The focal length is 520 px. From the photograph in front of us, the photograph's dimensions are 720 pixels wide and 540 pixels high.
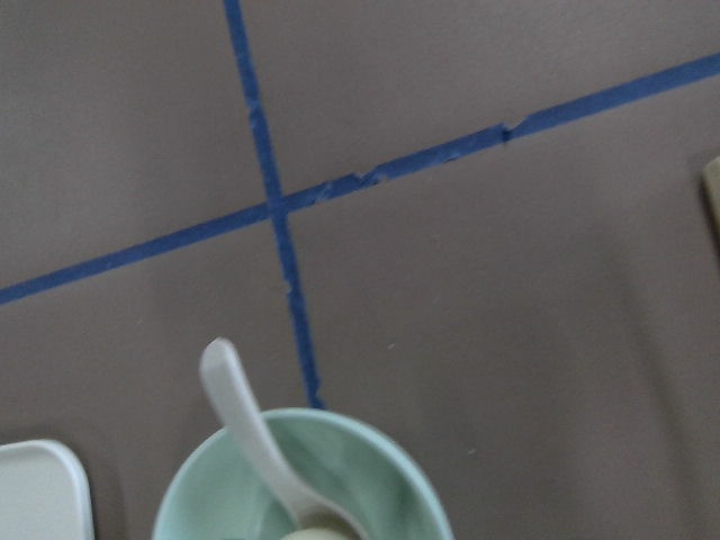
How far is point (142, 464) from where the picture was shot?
302 millimetres

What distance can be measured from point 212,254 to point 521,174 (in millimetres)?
175

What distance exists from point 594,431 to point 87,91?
1.160 ft

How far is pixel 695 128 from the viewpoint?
239 millimetres

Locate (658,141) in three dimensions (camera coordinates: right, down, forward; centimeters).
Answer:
(13.9, -5.9, 24.3)

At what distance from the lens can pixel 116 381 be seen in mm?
311

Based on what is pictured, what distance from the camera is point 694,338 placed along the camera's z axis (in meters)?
0.233

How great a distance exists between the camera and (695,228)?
0.235 metres

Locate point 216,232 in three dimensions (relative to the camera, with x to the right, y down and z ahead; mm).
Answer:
(-84, -21, 300)

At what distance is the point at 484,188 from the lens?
0.861 ft

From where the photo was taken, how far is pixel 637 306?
0.787ft

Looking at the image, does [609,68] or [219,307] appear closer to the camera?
[609,68]

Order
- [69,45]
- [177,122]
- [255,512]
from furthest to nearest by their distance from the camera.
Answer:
[69,45], [177,122], [255,512]

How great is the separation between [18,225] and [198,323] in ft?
0.492

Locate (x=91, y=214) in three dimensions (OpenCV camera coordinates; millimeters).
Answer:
(-169, -34, 325)

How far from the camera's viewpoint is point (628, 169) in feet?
0.805

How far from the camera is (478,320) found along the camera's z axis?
0.258 meters

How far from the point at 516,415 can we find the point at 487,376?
0.074 feet

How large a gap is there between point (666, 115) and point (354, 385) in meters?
0.200

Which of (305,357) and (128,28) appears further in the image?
(128,28)

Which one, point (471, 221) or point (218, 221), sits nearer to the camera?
point (471, 221)

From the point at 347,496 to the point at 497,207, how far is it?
0.534 feet

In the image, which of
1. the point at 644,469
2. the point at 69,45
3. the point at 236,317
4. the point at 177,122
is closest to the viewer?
the point at 644,469
